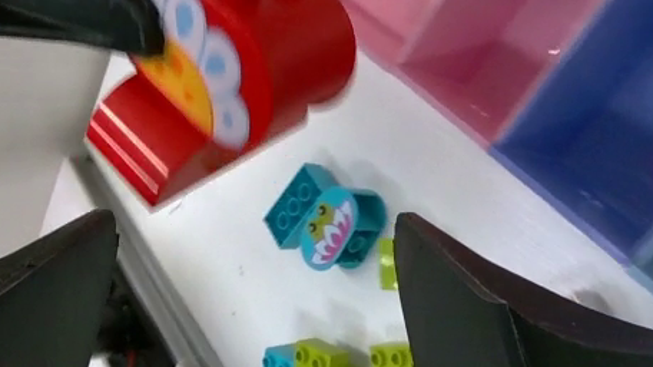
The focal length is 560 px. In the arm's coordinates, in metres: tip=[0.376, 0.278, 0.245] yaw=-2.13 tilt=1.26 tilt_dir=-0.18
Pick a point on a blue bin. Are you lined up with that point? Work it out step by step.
Blue bin: pixel (610, 141)
Going straight down, the gripper lands at: (584, 249)
Offset right in the image: about 0.021 m
Offset up in the image: about 0.053 m
Image right, in the arm's axes = (cos(yaw), sin(yaw)) = (cos(-2.13), sin(-2.13)) = (-0.531, -0.848)
Image up, in the arm's axes = (-sin(yaw), cos(yaw)) = (0.848, -0.531)
Move = offset right * image right + offset up * image up = 0.021 * (-0.531, -0.848) + 0.053 * (0.848, -0.531) = (0.034, -0.046) m
Goal = tip + move = (0.376, 0.278) + (0.034, -0.046) = (0.410, 0.232) m
Distance to move = sqrt(0.034^2 + (-0.046)^2) = 0.057 m
Lined up (within 0.02 m)? 0.057 >= 0.02, so no
